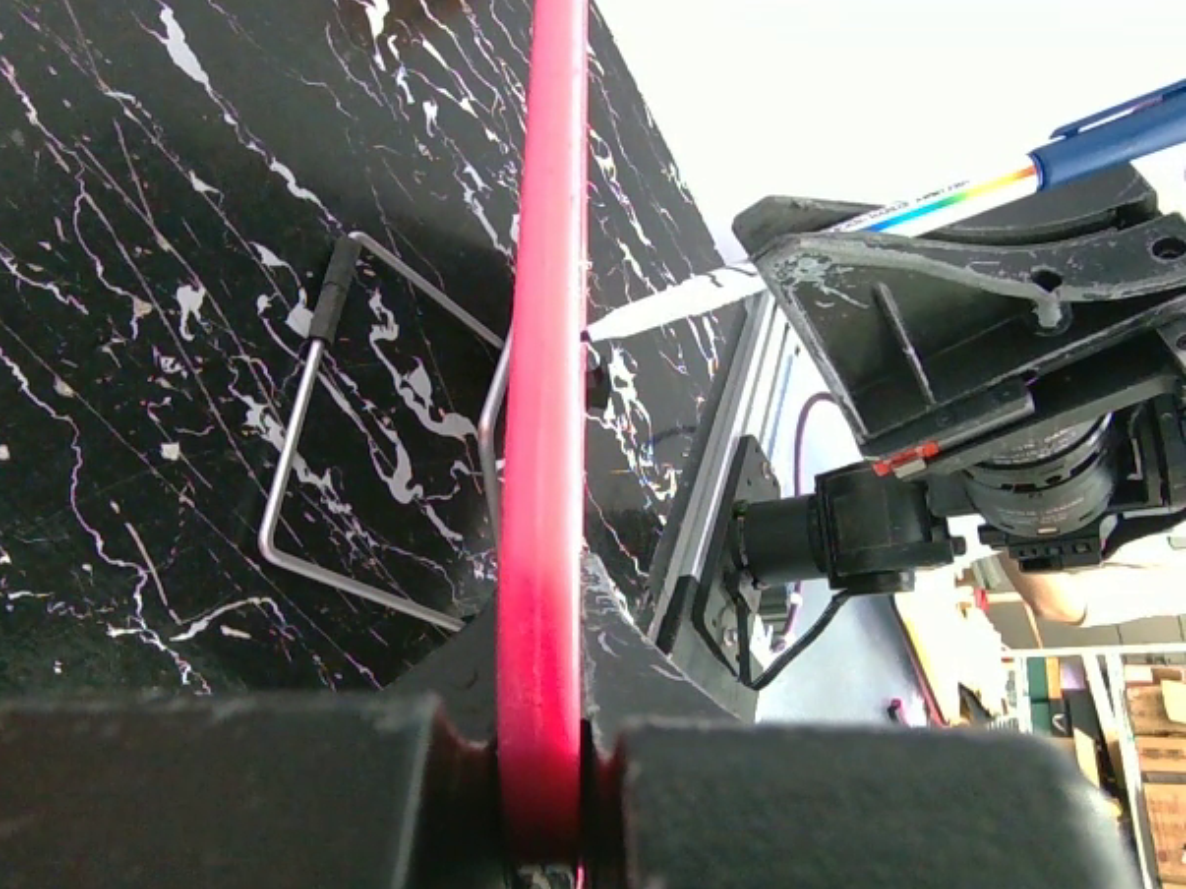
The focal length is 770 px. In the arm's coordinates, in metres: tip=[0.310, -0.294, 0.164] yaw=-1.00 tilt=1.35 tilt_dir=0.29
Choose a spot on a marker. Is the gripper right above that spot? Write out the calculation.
Marker: pixel (1143, 124)
Where the gripper would land: (164, 637)
Offset right in the picture ~ 0.090 m
Offset up in the picture ~ 0.114 m
Picture right, in the arm's axes = (cos(yaw), sin(yaw)) = (cos(-1.00), sin(-1.00)) = (0.540, -0.841)
Picture up, in the arm's axes = (-sin(yaw), cos(yaw)) = (0.841, 0.540)
Move = offset right * picture right + offset up * picture up = 0.090 * (0.540, -0.841) + 0.114 * (0.841, 0.540) = (0.144, -0.014) m
New position = tip + move = (0.310, -0.294) + (0.144, -0.014) = (0.454, -0.308) m
Length of the move = sqrt(0.144**2 + (-0.014)**2) = 0.145 m
Lined up (within 0.02 m)? 0.145 >= 0.02, so no
